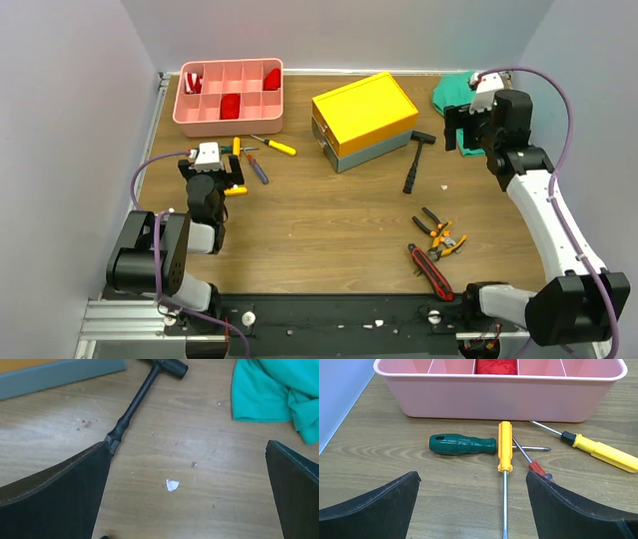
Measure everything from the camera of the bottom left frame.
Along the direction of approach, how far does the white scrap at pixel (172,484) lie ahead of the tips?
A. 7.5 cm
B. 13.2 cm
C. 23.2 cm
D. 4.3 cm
A

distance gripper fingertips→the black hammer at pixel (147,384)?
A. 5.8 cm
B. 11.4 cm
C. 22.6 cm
C

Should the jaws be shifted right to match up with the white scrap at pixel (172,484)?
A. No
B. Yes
A

